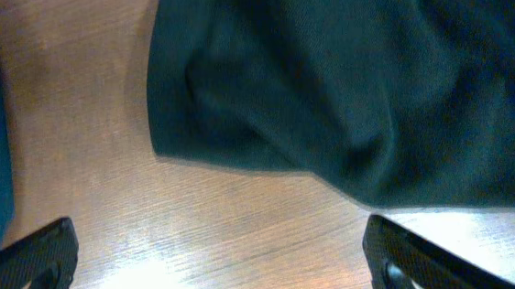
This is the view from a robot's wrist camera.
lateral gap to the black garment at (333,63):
right 5.6 centimeters
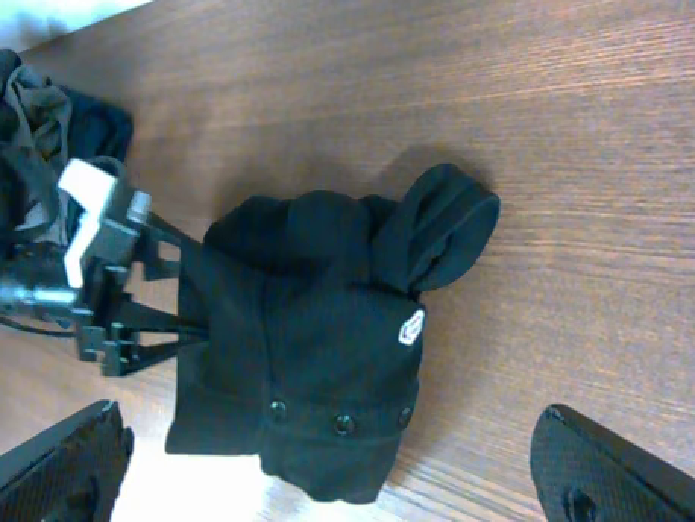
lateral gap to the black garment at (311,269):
left 1.3 centimeters
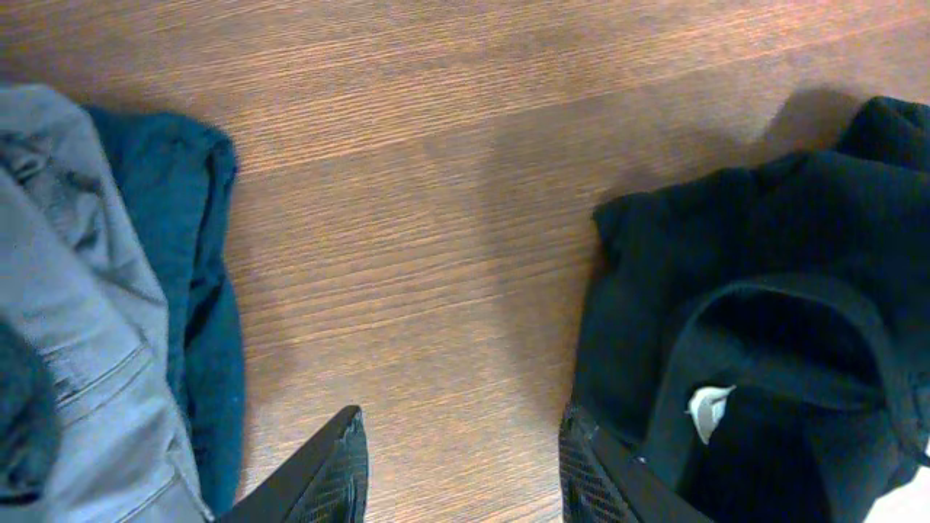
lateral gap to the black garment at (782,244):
right 17.9 centimeters
